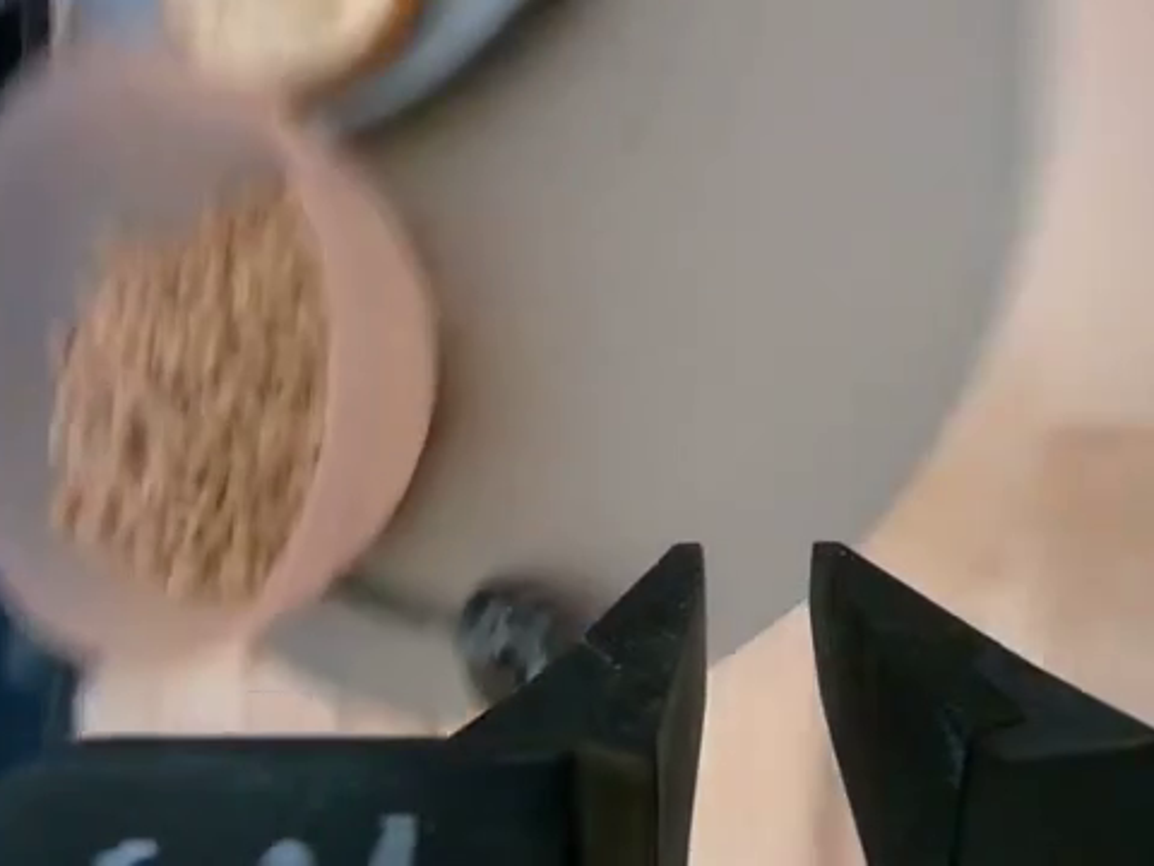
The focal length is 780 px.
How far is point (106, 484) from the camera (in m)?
0.250
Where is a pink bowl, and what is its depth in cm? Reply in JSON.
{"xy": [106, 147], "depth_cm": 24.3}
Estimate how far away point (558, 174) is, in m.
0.229
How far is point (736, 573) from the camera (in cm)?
21.4
